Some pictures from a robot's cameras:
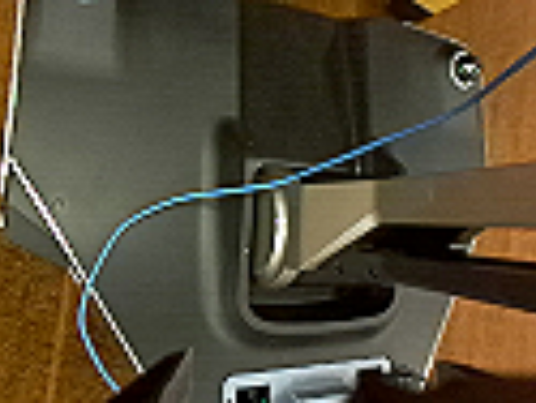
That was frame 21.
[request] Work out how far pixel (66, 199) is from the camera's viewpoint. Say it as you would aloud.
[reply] Fourteen inches
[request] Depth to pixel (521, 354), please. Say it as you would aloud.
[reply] Forty-four inches
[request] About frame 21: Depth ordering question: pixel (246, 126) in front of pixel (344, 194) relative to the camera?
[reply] No
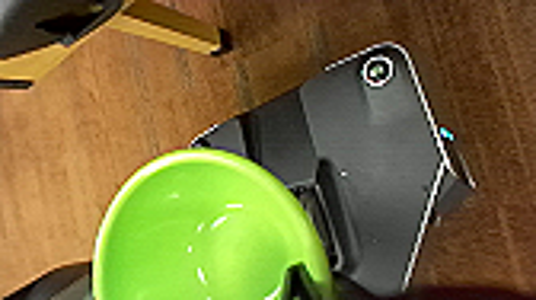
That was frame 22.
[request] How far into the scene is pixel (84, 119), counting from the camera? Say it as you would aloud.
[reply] Seventy inches
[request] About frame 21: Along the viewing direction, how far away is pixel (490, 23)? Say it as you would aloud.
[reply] Forty-one inches
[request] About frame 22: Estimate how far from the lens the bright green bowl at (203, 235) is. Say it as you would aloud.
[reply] Seven inches
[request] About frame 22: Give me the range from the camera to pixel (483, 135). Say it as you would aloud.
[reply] Twenty-seven inches
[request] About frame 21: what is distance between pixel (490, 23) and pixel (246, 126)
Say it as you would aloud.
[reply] Thirty-six inches
